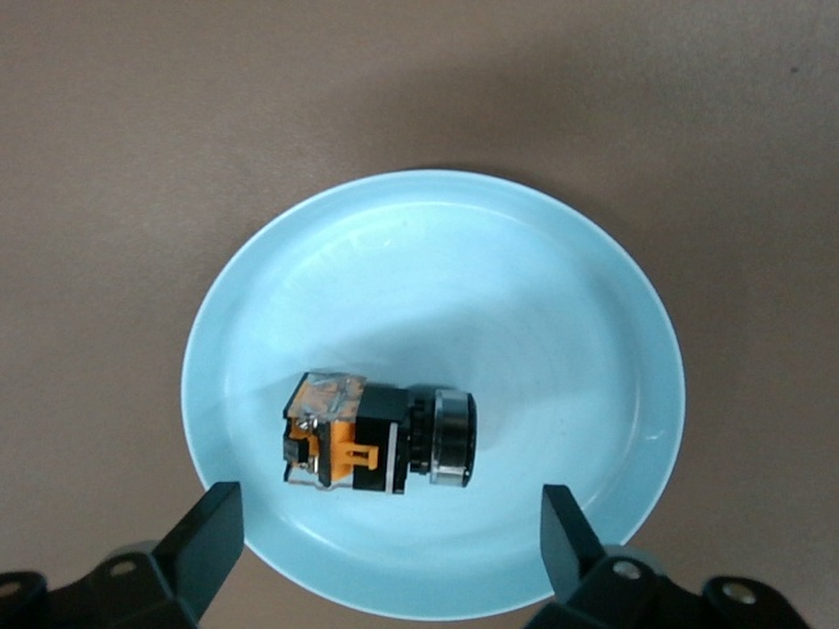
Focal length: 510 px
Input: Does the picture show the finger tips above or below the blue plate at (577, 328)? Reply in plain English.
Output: The finger tips appear below the blue plate at (577, 328) in the picture.
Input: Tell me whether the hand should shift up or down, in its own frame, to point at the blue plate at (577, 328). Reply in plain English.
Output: It's up in the gripper's frame.
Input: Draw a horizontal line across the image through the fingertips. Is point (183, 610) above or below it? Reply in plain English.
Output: Point (183, 610) appears below the fingertips in the image.
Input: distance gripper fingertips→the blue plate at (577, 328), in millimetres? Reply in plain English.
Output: Distance is 92 mm.
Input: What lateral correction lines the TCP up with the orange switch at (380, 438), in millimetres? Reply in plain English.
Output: Close to 4 mm to the left.
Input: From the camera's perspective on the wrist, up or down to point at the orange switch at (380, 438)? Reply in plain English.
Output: It's up.
